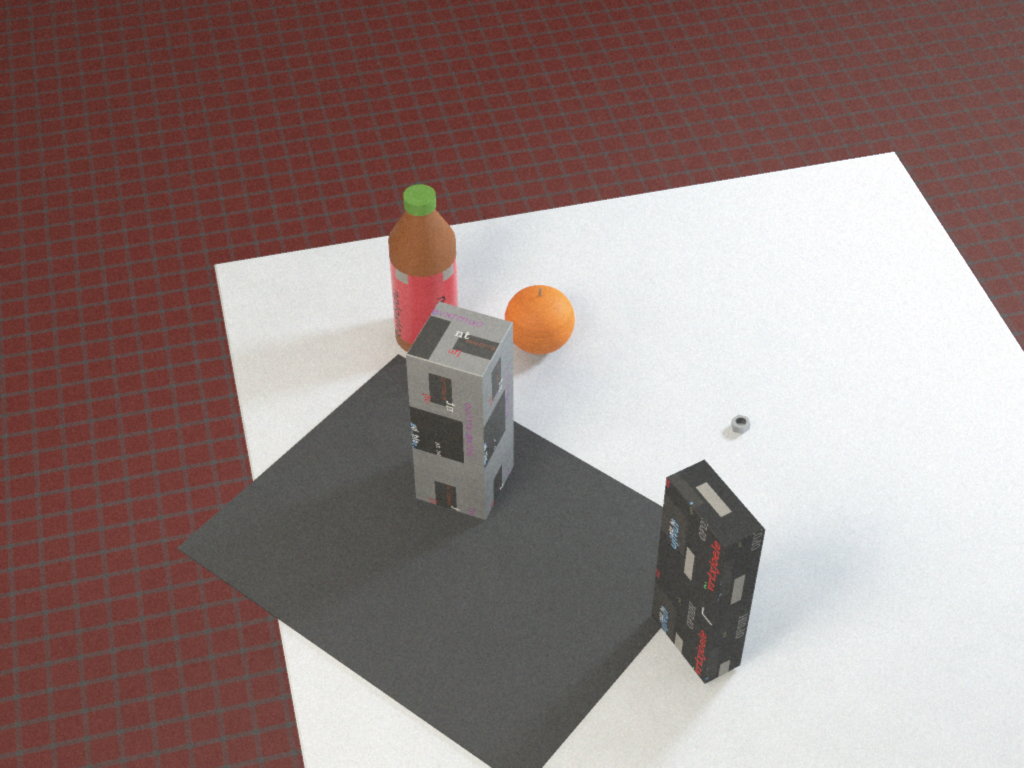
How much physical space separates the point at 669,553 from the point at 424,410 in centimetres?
24.6

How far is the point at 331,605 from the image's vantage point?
139.8 centimetres

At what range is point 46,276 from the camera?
276.9 centimetres

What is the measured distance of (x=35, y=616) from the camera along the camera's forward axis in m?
2.290

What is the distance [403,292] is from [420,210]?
0.317 ft

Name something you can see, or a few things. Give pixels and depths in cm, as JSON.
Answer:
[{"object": "nut", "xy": [739, 427], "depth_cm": 152.9}, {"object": "box", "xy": [706, 570], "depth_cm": 125.2}]

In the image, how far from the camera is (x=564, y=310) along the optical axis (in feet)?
5.153

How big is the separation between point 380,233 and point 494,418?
4.911ft

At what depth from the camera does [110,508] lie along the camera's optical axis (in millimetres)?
2423

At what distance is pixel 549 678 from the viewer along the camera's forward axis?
1347 mm

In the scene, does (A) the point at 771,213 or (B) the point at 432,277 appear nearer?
(B) the point at 432,277

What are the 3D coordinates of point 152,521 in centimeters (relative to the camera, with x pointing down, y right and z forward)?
(20.6, -53.8, 240.6)

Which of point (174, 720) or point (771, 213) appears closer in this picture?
point (771, 213)

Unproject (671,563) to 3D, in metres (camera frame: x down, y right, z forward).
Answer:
(0.146, 0.130, 1.308)

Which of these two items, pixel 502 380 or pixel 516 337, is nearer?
pixel 502 380

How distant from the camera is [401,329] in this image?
159.1 cm

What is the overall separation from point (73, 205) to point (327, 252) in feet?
4.394

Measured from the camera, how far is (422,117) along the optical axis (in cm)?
306.9
